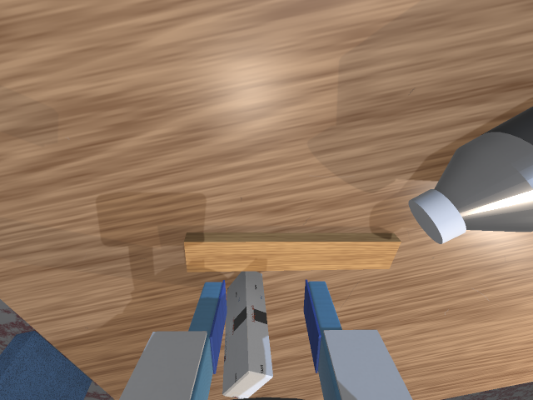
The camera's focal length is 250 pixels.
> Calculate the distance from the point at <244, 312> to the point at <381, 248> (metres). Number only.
0.11
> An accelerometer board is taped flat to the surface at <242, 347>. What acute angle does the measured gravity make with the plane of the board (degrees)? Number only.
0
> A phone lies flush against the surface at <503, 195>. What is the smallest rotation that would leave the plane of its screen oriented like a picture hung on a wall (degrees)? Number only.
44
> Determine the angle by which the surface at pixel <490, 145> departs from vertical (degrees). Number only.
1
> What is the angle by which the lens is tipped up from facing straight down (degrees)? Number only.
31
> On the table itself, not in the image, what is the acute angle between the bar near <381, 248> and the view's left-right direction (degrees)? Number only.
5
